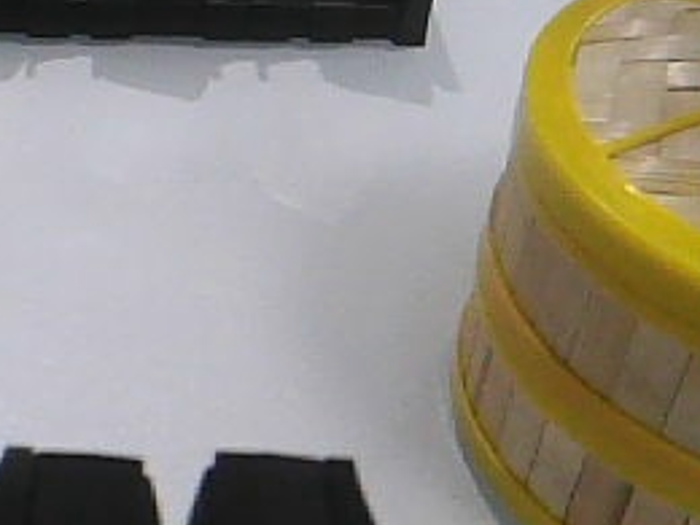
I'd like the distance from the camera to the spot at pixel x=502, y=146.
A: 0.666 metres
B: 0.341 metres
A: 0.666 metres
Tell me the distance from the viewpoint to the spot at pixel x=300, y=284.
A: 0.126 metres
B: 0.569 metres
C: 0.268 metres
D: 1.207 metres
B: 0.569 metres
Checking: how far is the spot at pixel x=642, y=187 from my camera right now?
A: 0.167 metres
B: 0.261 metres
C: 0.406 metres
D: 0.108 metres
C: 0.406 metres
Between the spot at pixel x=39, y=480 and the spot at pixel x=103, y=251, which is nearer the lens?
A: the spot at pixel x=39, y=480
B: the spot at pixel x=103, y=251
A: the spot at pixel x=39, y=480
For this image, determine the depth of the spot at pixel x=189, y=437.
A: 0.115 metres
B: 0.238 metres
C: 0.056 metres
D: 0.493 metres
D: 0.493 metres
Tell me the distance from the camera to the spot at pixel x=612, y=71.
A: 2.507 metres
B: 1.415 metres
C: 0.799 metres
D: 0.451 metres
D: 0.451 metres
